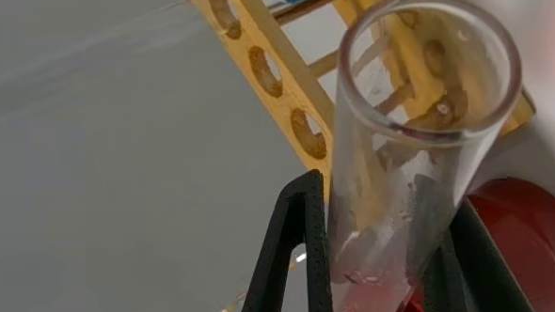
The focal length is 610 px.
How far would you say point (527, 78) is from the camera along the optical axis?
0.247 meters

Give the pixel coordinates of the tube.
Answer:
(416,115)

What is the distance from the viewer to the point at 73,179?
415 millimetres

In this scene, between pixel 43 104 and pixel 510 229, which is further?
pixel 43 104

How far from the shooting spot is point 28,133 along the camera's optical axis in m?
0.417

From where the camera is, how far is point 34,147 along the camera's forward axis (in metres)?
0.415

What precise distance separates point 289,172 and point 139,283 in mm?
134

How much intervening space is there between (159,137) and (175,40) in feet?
0.251

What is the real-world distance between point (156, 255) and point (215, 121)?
0.351ft

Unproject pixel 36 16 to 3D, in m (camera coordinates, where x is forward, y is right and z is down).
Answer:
(0.441, -0.165, -0.095)

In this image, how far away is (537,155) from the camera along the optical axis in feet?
0.862

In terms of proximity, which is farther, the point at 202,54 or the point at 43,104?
the point at 202,54

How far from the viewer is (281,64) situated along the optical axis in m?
0.229

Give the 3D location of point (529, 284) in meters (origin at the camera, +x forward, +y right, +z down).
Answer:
(0.244, 0.106, 0.054)

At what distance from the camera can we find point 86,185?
16.37 inches

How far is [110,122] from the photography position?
1.419 ft

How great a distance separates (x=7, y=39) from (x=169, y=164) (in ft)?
0.445

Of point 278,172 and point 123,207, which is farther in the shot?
point 278,172
